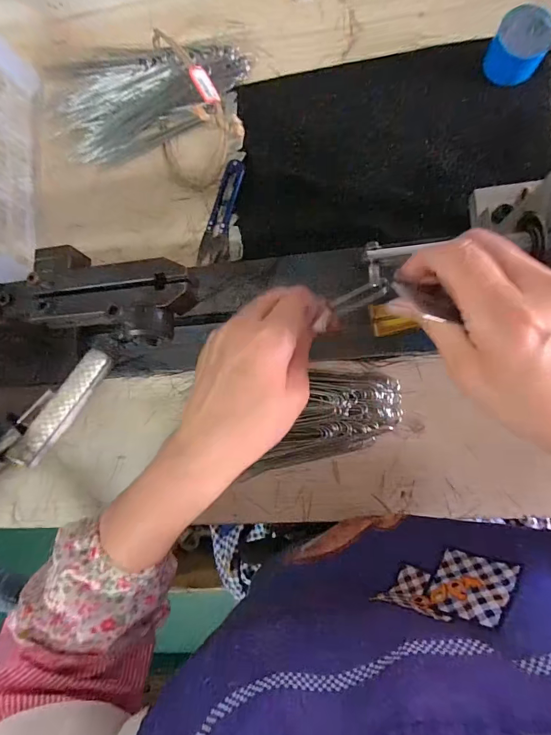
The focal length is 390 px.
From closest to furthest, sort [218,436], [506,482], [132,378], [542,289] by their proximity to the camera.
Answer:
[542,289] < [218,436] < [506,482] < [132,378]

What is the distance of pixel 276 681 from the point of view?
17.9 centimetres

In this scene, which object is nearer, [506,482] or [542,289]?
[542,289]

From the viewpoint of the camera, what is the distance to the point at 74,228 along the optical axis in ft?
1.399

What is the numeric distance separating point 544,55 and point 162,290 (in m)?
0.414

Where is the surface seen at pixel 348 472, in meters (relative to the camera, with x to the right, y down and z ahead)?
(0.073, 0.106, 0.390)

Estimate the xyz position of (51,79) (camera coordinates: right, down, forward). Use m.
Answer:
(-0.269, -0.345, 0.466)

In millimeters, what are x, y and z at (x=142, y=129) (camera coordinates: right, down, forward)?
(-148, -266, 433)

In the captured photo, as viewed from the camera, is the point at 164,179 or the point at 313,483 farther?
the point at 164,179

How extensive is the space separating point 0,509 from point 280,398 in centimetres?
39.8

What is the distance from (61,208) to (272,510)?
39.9 centimetres

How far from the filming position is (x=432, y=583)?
0.771ft

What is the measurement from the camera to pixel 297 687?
17.5cm

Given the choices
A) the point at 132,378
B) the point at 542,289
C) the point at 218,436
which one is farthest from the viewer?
the point at 132,378

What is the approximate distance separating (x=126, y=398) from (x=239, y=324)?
0.822 ft

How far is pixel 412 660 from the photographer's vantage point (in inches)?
6.80

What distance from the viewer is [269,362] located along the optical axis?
0.213 meters

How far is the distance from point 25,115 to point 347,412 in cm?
48.4

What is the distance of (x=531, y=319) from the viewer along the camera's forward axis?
16.4 cm

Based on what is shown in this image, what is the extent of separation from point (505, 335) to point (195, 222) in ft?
1.148

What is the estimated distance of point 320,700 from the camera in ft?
0.542

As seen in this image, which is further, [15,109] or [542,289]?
[15,109]

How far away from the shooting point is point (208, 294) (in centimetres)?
35.9
